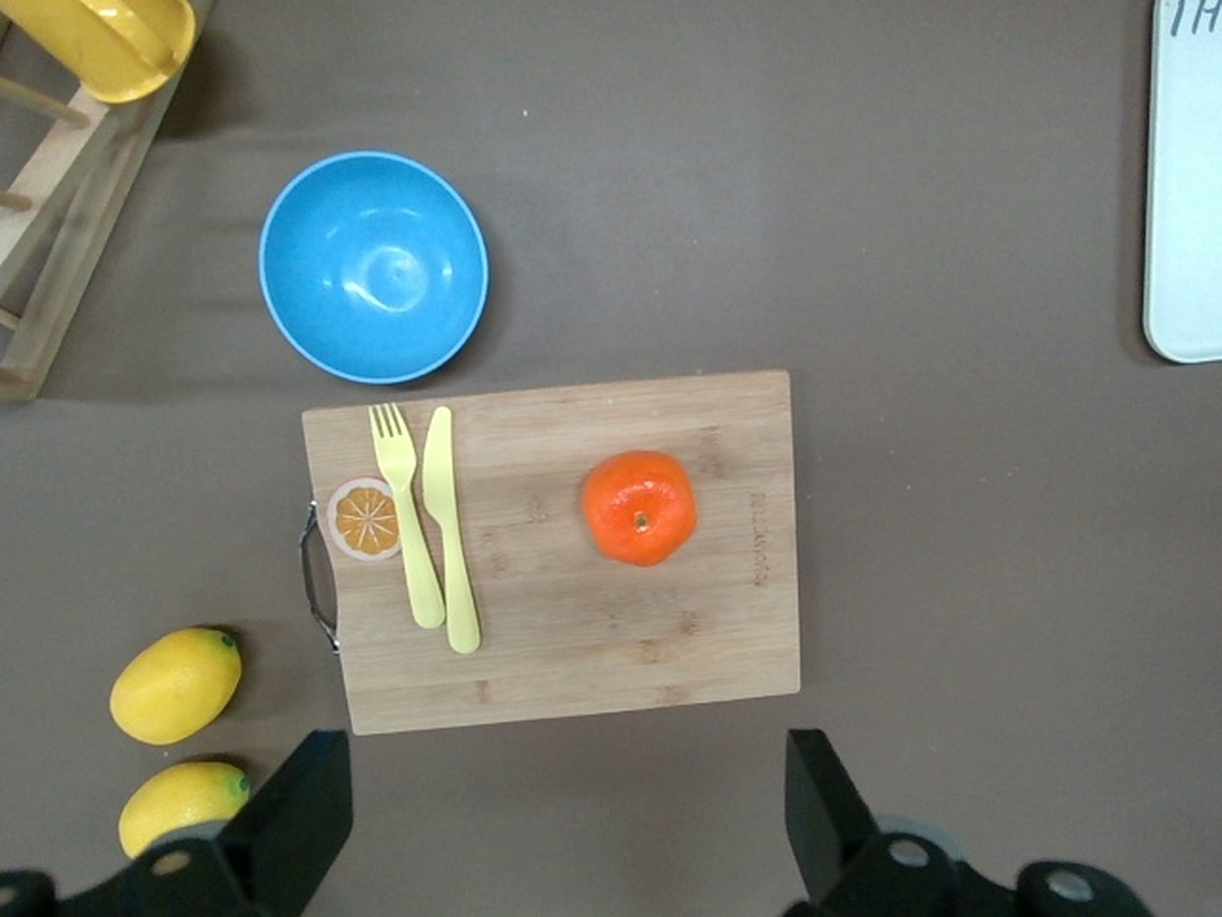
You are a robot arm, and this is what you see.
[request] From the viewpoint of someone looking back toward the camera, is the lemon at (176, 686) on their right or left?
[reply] right
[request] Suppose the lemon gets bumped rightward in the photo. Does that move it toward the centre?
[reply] yes
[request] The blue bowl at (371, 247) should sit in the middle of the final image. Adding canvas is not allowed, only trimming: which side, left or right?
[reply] right
